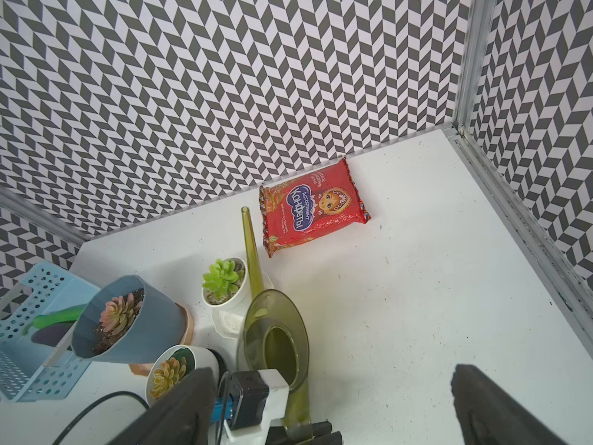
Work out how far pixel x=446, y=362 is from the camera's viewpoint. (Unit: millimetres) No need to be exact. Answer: ~347mm.
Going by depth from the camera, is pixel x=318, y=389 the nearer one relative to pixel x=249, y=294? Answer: Yes.
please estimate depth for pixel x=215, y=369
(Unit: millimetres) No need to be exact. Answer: ~425mm.
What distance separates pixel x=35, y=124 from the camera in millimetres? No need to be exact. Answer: ~584mm.
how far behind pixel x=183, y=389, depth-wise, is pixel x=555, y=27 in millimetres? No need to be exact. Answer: ~251mm.
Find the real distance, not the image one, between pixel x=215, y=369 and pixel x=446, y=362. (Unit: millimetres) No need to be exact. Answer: ~369mm.
